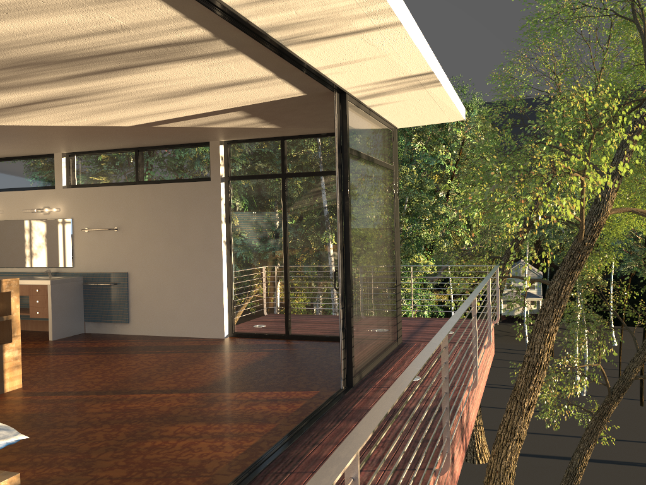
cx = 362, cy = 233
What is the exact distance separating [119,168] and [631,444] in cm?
3029

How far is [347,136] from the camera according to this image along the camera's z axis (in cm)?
467

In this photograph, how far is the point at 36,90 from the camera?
353 cm

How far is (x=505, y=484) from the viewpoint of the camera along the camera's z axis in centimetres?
822

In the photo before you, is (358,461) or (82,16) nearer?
(358,461)

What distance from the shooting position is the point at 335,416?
157 inches

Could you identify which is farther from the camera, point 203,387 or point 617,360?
point 617,360

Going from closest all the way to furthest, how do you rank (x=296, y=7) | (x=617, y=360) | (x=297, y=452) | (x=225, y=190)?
(x=296, y=7) < (x=297, y=452) < (x=225, y=190) < (x=617, y=360)

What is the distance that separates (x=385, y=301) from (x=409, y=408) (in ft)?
5.93

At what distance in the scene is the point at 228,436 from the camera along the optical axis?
365cm

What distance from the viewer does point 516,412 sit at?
830cm

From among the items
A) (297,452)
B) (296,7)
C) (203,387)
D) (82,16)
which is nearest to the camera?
(82,16)

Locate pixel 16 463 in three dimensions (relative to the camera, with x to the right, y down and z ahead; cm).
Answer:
(-205, 136, 330)

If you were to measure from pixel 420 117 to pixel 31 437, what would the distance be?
15.2 ft

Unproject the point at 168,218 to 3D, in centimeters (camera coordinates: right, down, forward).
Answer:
(-250, -20, 719)

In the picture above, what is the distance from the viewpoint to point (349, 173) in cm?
471

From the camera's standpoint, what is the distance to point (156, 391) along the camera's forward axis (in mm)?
4737

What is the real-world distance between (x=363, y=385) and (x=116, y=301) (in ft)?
14.0

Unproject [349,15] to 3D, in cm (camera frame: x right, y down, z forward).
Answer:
(-7, -128, 326)

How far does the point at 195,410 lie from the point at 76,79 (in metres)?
2.46

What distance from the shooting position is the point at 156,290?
23.8 feet

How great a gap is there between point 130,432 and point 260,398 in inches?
40.7

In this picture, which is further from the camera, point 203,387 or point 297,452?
point 203,387
